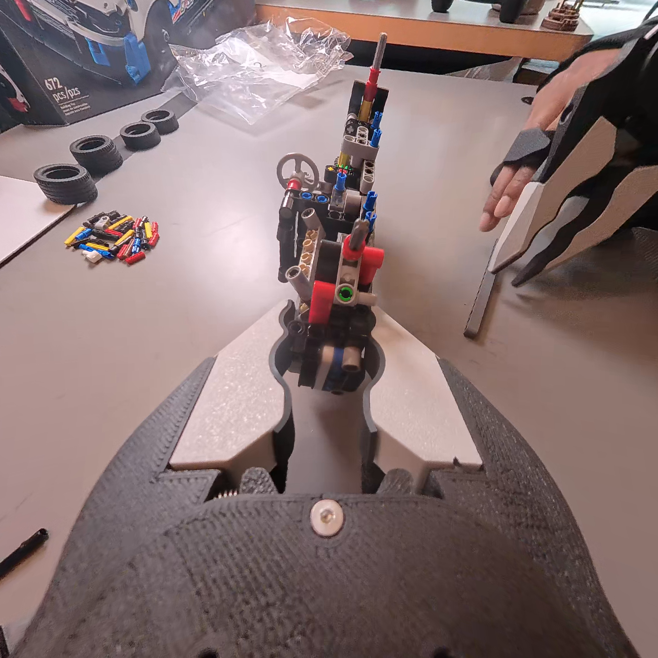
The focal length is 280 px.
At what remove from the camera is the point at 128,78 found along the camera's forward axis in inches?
15.88

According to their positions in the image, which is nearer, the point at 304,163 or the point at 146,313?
the point at 146,313

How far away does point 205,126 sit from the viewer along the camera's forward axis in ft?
1.266

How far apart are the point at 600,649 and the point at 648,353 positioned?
0.842 feet

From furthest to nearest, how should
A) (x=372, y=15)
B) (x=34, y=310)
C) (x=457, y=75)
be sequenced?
(x=457, y=75), (x=372, y=15), (x=34, y=310)

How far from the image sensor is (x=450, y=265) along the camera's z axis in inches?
9.80

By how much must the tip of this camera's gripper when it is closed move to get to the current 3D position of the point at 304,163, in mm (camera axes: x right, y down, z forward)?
(-31, -192, 193)

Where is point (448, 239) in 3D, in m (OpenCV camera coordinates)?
(0.116, -0.087, 0.268)

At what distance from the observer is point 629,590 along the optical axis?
132mm

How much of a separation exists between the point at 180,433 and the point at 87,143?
41.7cm

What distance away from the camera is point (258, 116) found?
1.215 feet

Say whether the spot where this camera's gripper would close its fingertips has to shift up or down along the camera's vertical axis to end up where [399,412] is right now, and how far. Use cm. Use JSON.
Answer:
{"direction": "down", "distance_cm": 3.7}

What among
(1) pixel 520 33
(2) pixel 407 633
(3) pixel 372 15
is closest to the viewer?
(2) pixel 407 633

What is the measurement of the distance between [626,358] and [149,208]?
0.434 meters

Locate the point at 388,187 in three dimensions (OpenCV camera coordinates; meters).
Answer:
(0.067, -0.160, 0.313)

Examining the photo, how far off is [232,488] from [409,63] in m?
0.751

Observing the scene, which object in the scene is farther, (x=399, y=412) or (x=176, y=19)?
(x=176, y=19)

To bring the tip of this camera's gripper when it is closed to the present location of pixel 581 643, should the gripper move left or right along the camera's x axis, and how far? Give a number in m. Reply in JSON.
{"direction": "right", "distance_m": 0.035}

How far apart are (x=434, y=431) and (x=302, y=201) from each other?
0.119m

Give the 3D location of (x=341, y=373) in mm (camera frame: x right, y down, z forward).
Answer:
(5, 18, 111)

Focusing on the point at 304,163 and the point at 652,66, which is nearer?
the point at 652,66

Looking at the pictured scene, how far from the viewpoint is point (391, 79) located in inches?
19.51

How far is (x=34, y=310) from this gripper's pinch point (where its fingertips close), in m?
0.236

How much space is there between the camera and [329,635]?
0.038 metres

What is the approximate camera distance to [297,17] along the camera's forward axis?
0.505m

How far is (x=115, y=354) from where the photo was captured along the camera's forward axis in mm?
195

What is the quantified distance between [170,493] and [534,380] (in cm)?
21.9
